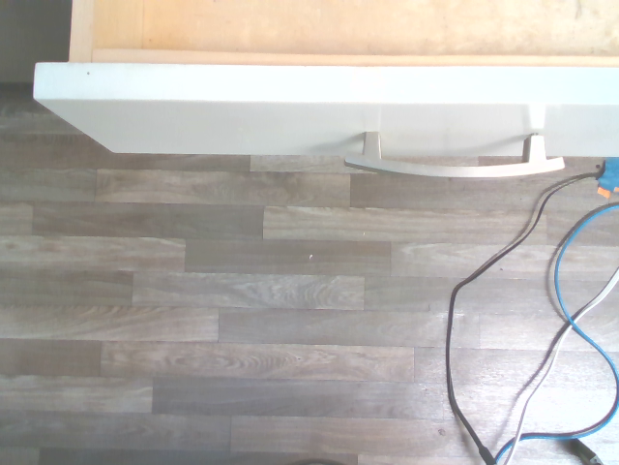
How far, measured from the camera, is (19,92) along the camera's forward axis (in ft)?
3.84

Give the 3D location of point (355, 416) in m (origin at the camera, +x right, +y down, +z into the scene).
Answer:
(0.084, 0.356, 1.110)

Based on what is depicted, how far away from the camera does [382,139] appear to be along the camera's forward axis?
0.40 m

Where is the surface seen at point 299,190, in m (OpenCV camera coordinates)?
(-0.023, -0.072, 1.144)

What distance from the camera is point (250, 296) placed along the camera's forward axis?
112.8cm

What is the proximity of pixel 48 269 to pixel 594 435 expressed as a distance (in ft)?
3.54

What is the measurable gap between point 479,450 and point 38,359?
836mm

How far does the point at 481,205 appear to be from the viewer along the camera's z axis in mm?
1138

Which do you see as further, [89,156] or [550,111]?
[89,156]

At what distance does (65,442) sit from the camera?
3.661ft

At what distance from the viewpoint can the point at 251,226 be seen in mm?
1139

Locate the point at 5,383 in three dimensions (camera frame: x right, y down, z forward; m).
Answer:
(-0.580, 0.296, 1.124)

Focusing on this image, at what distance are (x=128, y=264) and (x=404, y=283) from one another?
0.53 meters

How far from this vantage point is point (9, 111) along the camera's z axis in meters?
1.17

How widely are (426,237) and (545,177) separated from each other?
259mm

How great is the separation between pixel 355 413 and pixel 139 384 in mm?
412

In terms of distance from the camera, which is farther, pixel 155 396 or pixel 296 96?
pixel 155 396

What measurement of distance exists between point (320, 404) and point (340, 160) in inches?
18.48

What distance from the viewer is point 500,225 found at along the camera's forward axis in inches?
44.68

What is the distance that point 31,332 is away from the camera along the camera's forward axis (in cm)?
113.0

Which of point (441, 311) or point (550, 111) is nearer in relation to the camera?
point (550, 111)
